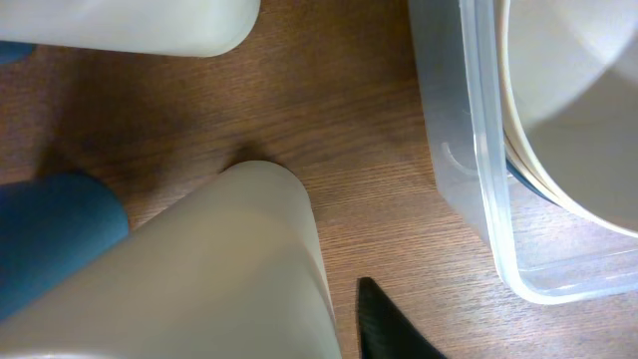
Query: What is the depth value of the surface at (542, 93) (centimetres)? Format: JSON
Result: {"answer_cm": 17.1}
Query: For the log: distance between the surface at (41, 178) and the surface at (471, 84) (centimetres)? Format: JSON
Result: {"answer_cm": 24.4}
Query: Could you estimate how far the surface at (41, 178) is from the camera (centimetres)? Format: JSON
Result: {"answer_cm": 20.0}
